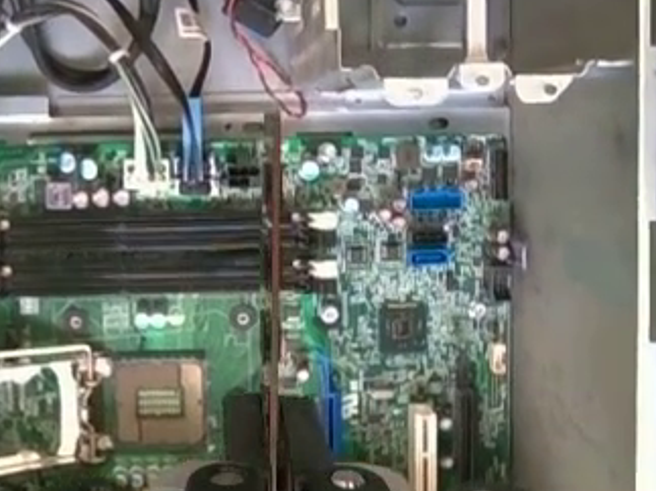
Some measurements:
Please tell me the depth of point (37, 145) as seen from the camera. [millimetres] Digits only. 341
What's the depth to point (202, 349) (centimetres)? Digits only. 36.4
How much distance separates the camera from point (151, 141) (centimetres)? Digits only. 30.4
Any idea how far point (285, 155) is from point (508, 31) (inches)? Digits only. 4.6
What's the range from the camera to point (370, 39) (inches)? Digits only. 14.5
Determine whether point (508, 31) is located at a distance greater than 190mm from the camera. Yes
